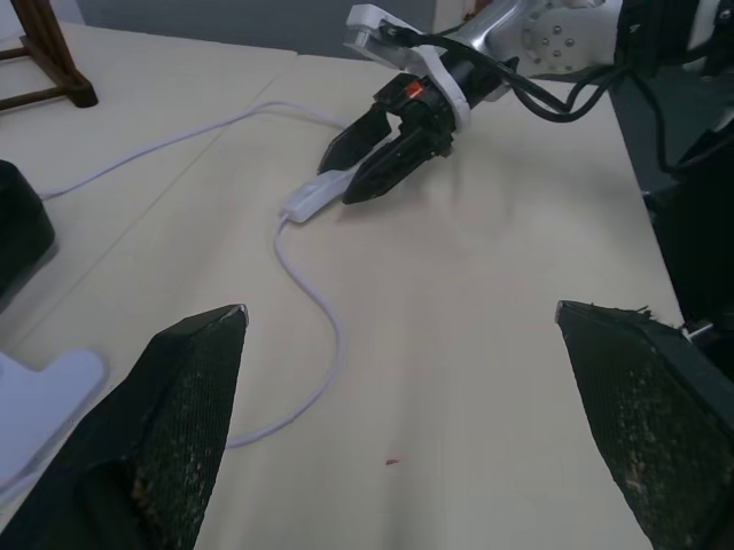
Q: Which object lies further away from the lens, the spot at pixel column 618, row 151 or the switch at column 309, row 201?
A: the spot at pixel column 618, row 151
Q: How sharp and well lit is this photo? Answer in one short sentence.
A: The scene is lit well enough to make out, but the image looks somewhat soft and grainy.
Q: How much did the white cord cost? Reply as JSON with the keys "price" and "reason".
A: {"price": null, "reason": "The photo doesn't show what the cord cost, so I can't tell."}
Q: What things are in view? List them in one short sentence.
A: A robot arm with a black gripper, a white cord with a small white inline piece, dark gripper fingers in the foreground, a pale tabletop, a white flat object, a black object and part of a brown wooden object are in view.
